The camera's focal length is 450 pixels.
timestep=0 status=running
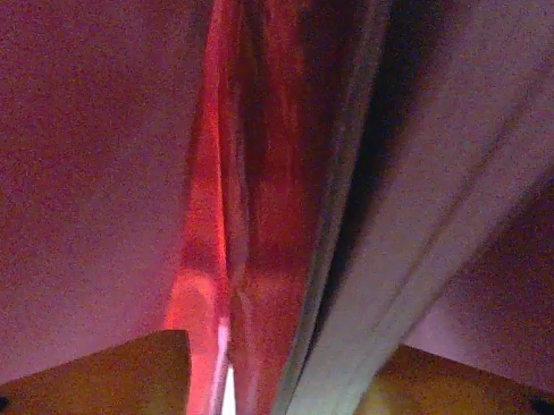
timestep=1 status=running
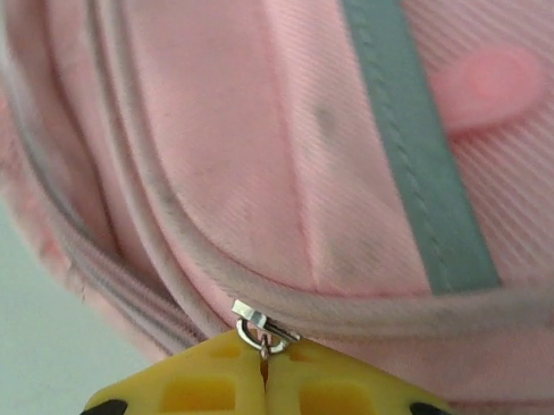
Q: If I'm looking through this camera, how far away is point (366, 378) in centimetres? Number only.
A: 7.3
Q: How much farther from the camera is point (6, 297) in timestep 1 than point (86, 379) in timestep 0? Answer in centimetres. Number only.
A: 16.3
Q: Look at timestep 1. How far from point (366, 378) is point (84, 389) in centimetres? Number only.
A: 18.9
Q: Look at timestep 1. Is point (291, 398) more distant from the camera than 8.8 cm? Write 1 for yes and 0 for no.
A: 0
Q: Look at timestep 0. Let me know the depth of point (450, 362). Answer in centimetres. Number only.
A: 7.8
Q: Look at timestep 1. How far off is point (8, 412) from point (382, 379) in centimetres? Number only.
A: 23.2
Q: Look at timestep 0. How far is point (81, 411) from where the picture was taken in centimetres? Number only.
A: 6.2
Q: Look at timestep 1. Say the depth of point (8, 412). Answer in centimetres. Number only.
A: 22.7
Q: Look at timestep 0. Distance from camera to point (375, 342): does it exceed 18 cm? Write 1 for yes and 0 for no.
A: 0
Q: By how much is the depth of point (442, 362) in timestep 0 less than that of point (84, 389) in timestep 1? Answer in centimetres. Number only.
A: 13.8
